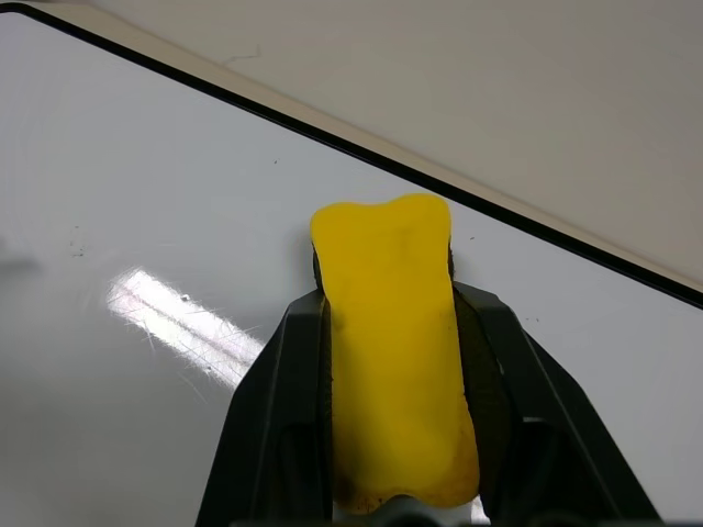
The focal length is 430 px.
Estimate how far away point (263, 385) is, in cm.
6.8
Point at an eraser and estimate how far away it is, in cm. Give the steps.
Position in the image: (392, 342)
Endpoints: (380, 203), (409, 494)
Apparent span = sqrt((409 - 380)^2 + (494 - 203)^2) = 292 px
Actual span ≈ 6.3 cm
Distance from the camera = focal length * actual span / apparent span = 430 * 6.3 / 292 = 9.3 cm
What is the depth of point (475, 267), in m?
0.119
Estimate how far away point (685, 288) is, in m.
0.119
